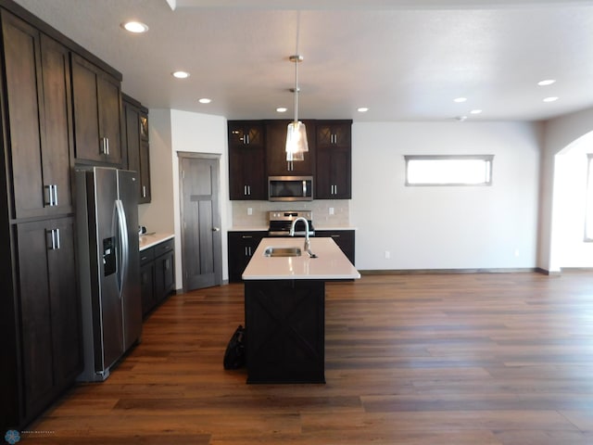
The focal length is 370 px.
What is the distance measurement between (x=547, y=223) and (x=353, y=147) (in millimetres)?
3533

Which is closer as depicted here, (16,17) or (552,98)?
(16,17)

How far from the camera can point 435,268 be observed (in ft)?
20.9

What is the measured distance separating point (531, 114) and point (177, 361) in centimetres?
598

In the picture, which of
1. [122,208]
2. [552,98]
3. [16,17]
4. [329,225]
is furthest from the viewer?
[329,225]

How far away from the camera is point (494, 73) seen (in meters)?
3.58

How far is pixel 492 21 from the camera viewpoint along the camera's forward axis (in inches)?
96.6

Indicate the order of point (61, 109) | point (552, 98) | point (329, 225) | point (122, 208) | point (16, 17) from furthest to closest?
point (329, 225)
point (552, 98)
point (122, 208)
point (61, 109)
point (16, 17)

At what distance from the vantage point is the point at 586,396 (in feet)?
8.48

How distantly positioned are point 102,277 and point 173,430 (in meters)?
1.25

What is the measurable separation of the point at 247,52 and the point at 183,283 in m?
3.46

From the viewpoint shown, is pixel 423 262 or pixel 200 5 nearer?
pixel 200 5

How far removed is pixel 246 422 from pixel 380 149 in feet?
16.2

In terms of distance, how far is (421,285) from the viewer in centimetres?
565

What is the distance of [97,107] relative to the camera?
3047 millimetres

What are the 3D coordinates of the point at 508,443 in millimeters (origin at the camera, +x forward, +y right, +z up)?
(2107, 1220, -1274)

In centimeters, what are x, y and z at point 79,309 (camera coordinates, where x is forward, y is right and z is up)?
(272, -162, -65)

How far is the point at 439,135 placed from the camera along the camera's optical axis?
20.5 ft

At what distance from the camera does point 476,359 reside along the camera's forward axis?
124 inches

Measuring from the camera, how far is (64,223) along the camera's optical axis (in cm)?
254

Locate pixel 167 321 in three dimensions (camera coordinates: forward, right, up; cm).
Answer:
(416, -147, -112)

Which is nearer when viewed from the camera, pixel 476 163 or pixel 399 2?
pixel 399 2

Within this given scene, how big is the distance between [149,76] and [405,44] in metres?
2.40
